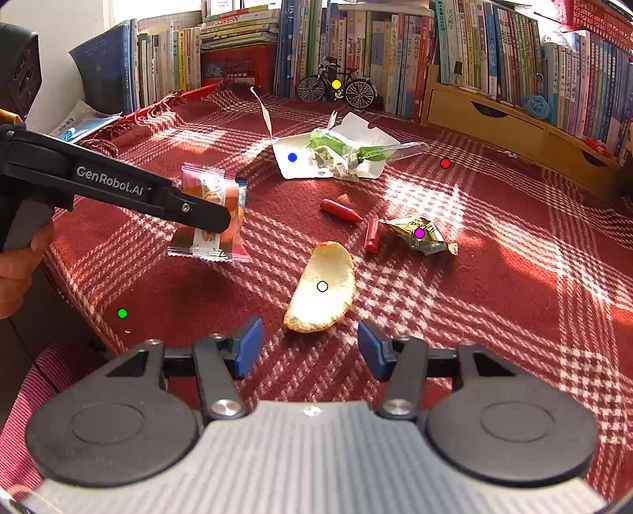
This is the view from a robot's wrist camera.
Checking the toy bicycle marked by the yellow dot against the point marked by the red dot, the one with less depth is the point marked by the red dot.
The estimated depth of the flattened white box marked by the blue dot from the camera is 13.6 inches.
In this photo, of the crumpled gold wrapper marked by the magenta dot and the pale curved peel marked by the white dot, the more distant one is the crumpled gold wrapper.
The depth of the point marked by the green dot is 7.1 inches.
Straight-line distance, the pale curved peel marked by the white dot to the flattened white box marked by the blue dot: 8.2 inches.
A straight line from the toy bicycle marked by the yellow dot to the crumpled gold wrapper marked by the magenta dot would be 20.1 inches long.
